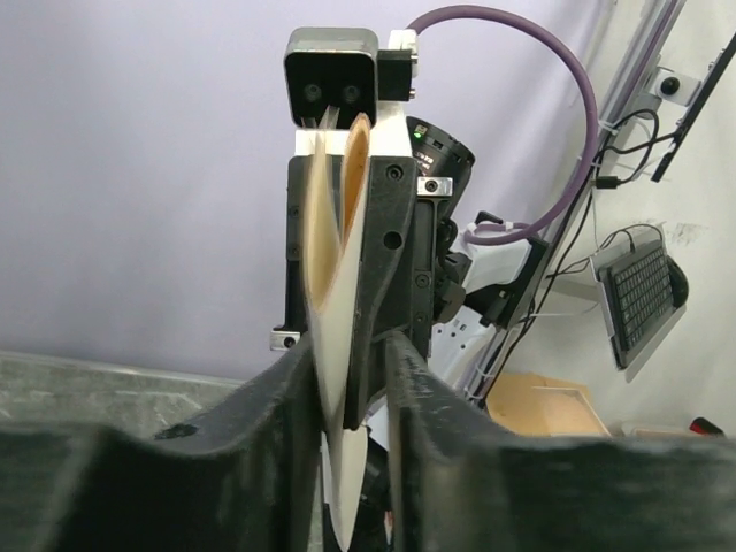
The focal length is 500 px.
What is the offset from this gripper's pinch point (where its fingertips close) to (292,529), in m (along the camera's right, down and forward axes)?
(-0.009, 0.025, -0.065)

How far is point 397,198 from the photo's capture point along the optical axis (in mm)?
215

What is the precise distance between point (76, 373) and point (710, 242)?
1313mm

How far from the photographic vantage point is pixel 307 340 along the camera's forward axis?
128 millimetres

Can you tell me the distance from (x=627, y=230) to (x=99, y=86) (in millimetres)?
835

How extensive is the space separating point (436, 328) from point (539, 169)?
39.3 centimetres

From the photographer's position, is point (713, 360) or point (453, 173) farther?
point (713, 360)

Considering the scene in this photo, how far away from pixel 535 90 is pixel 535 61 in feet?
0.136

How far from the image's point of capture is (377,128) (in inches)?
9.64

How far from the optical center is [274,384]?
9.8 centimetres

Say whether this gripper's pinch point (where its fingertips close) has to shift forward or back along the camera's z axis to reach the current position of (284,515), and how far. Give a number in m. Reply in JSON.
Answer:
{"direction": "back", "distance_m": 0.072}

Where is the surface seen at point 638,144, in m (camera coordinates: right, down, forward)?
(0.351, -0.170, 0.633)

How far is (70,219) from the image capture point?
2.351 ft

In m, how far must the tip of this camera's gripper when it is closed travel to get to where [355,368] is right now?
0.020

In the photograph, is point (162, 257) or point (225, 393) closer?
point (162, 257)

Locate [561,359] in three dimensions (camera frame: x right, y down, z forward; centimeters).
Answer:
(46.3, 19.9, 117.3)

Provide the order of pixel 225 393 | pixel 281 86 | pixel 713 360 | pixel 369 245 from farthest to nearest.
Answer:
1. pixel 713 360
2. pixel 225 393
3. pixel 281 86
4. pixel 369 245

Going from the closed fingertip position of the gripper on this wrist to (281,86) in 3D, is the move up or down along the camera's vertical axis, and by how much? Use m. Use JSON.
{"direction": "up", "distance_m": 0.269}

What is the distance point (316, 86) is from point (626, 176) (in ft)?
2.039

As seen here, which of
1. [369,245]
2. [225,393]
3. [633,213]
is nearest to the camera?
[369,245]

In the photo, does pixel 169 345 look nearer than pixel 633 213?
Yes

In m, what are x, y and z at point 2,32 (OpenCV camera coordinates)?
(-0.436, -0.291, 0.596)

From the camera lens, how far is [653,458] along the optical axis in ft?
0.108

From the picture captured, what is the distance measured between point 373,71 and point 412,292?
0.102m

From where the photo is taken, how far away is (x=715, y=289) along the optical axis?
121.7 centimetres

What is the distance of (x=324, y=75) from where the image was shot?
0.225 m

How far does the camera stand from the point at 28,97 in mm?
633
